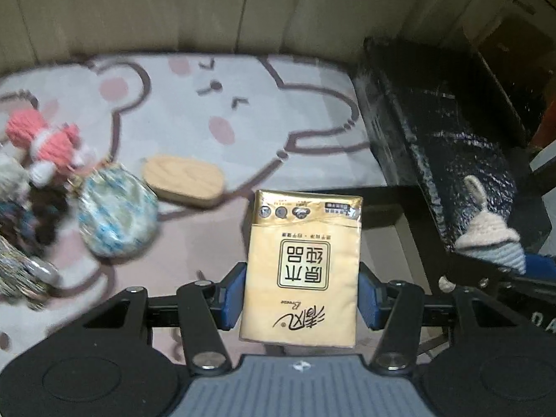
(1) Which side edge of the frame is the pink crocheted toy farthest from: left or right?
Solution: Right.
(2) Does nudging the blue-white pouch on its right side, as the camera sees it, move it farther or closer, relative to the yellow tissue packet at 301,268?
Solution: Farther.
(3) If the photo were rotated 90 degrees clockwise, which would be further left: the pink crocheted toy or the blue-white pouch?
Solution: The blue-white pouch.
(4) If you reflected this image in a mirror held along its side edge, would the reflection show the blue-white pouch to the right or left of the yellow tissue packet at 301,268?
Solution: Right.
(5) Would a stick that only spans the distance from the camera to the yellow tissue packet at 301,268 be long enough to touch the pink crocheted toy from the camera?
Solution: No.
